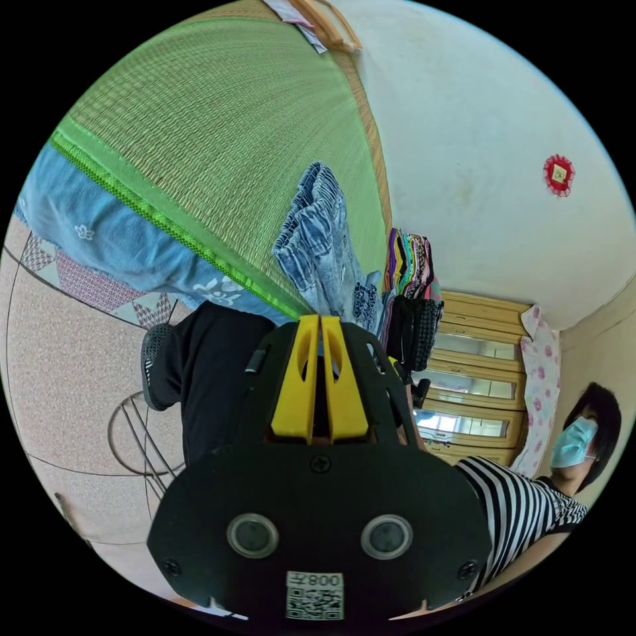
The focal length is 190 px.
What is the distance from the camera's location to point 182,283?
6.21 inches

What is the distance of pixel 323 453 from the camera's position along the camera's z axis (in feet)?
0.163

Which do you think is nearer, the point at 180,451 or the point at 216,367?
the point at 216,367

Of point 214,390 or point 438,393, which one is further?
point 438,393

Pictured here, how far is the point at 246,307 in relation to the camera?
22.9cm

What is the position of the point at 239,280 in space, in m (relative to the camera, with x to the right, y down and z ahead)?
(-0.080, -0.043, 0.172)

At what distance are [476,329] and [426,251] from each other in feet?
3.676

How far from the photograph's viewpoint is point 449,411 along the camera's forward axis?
1471mm

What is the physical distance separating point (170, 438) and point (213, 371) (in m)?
0.801

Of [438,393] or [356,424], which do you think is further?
[438,393]

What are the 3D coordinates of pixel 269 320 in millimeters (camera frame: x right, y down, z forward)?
(-76, -4, 278)

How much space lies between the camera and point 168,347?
251mm

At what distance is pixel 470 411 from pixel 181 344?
2.233m

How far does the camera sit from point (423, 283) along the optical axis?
3.298 feet

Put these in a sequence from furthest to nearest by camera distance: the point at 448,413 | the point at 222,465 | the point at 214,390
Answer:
1. the point at 448,413
2. the point at 214,390
3. the point at 222,465

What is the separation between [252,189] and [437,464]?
24.8cm

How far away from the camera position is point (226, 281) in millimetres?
173

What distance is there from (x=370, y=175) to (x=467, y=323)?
170.8 centimetres

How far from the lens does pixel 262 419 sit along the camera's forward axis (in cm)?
6.4

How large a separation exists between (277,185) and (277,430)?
0.253 m

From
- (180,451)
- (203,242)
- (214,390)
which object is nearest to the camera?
(203,242)

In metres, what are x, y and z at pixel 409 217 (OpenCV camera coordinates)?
(0.595, -0.702, 1.029)

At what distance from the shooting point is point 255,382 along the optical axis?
0.077 meters
